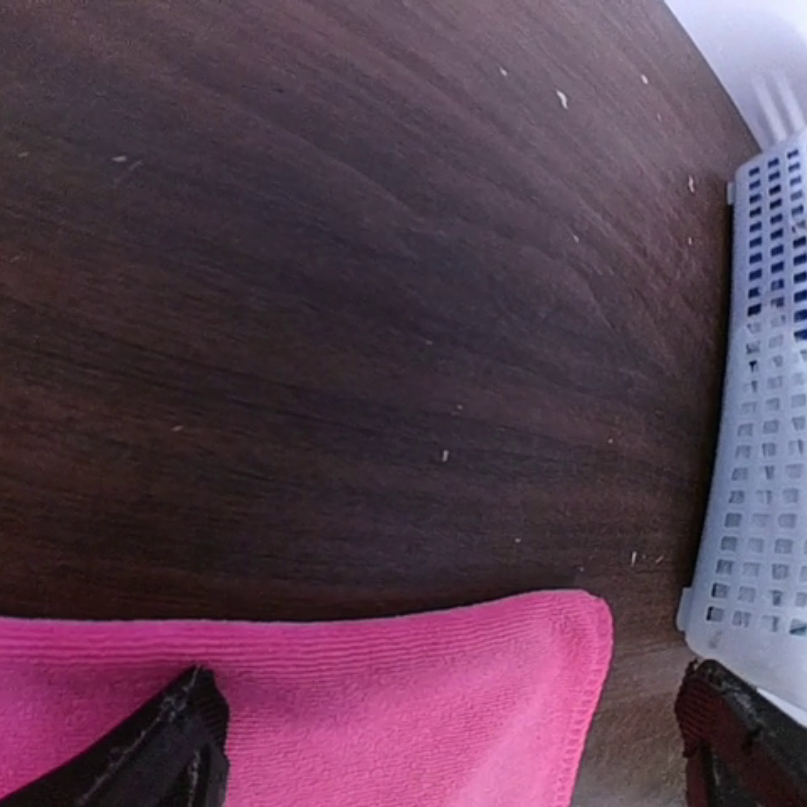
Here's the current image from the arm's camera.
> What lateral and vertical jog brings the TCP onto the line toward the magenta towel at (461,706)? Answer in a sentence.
Pointing the fingers straight at the magenta towel calls for a shift of 0.2 centimeters right and 4.0 centimeters down.
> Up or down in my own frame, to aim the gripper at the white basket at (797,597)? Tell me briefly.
Shift down.
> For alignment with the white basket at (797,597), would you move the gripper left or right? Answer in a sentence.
Aligning the TCP with the white basket requires a shift to the right.
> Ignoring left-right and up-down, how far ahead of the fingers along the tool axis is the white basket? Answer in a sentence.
In the pointing direction, the distance still to close between the jaws and the white basket is 7.4 centimeters.
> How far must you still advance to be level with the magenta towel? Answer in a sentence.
Looking down the gripper's axis, the fingertips are behind the magenta towel by 2.8 centimeters.
